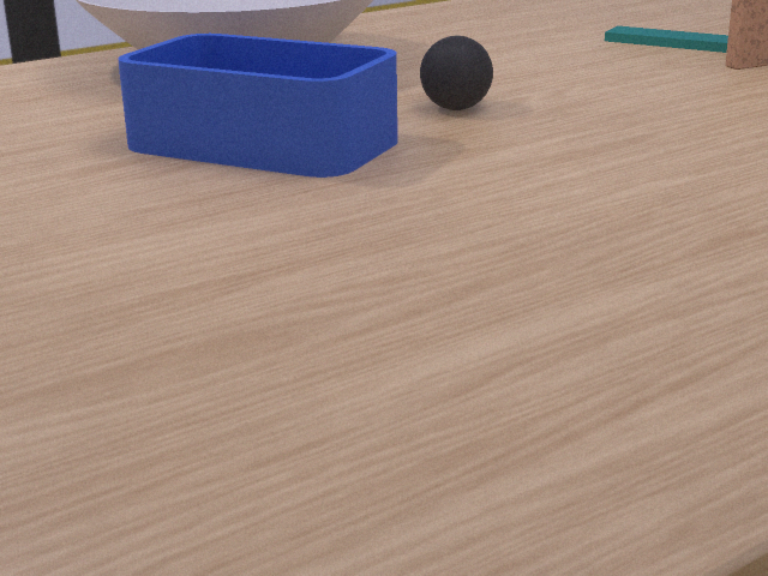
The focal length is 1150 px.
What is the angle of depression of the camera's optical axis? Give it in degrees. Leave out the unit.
24
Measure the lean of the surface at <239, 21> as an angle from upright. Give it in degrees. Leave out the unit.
42
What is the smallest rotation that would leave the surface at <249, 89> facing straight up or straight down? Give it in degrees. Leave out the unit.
90
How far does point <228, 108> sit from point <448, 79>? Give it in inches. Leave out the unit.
6
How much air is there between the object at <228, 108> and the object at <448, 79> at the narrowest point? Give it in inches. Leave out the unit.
2
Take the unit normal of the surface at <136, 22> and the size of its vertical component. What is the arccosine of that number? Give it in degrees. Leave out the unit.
47
